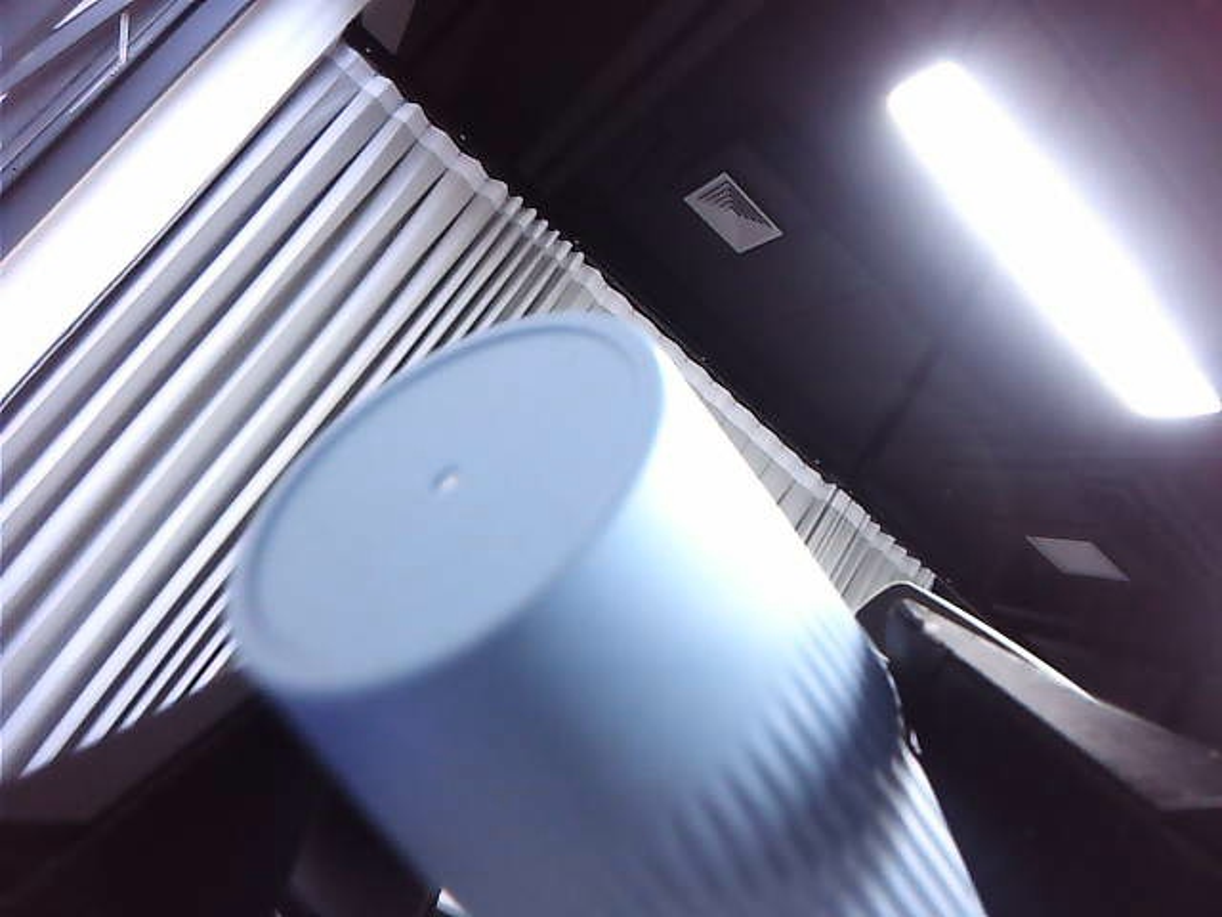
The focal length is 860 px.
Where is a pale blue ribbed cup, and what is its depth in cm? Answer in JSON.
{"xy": [499, 575], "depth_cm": 8.8}
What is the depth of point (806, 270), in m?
2.883
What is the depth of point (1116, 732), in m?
0.091
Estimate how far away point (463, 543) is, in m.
0.094
